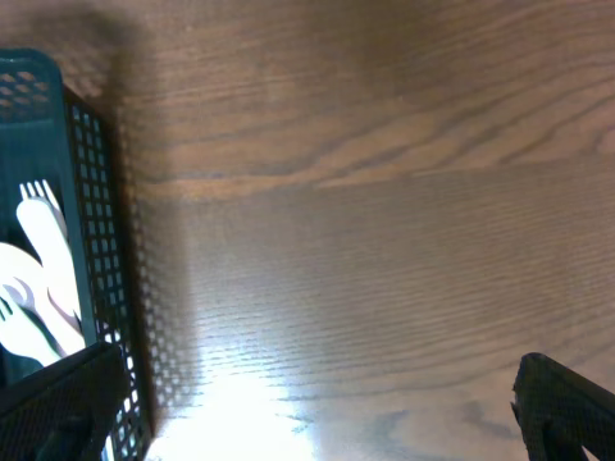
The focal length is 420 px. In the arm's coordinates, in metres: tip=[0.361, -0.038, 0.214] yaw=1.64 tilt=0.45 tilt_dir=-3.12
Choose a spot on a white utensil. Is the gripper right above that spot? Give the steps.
White utensil: pixel (19, 334)
Where the gripper would land: (310, 280)
Error right in the image ≈ -0.202 m
Error up in the image ≈ -0.037 m
Image right, in the arm's axes = (cos(yaw), sin(yaw)) = (cos(1.64), sin(1.64)) = (-0.069, 0.998)
Image up, in the arm's axes = (-sin(yaw), cos(yaw)) = (-0.998, -0.069)
Move = error right × image right + error up × image up = -0.202 × (-0.069, 0.998) + (-0.037) × (-0.998, -0.069) = (0.051, -0.199) m
New position = tip + move = (0.361, -0.038) + (0.051, -0.199) = (0.412, -0.237) m
Distance to move = √(0.051² + (-0.199)²) = 0.205 m
Lined up (within 0.02 m)? 0.205 ≥ 0.02, so no
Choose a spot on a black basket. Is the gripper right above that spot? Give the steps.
Black basket: pixel (5, 132)
Where the gripper would land: (310, 280)
Error right in the image ≈ -0.231 m
Error up in the image ≈ 0.109 m
Image right, in the arm's axes = (cos(yaw), sin(yaw)) = (cos(1.64), sin(1.64)) = (-0.069, 0.998)
Image up, in the arm's axes = (-sin(yaw), cos(yaw)) = (-0.998, -0.069)
Move = error right × image right + error up × image up = -0.231 × (-0.069, 0.998) + 0.109 × (-0.998, -0.069) = (-0.093, -0.238) m
New position = tip + move = (0.361, -0.038) + (-0.093, -0.238) = (0.268, -0.276) m
Distance to move = √((-0.093)² + (-0.238)²) = 0.256 m
Lined up (within 0.02 m)? 0.256 ≥ 0.02, so no
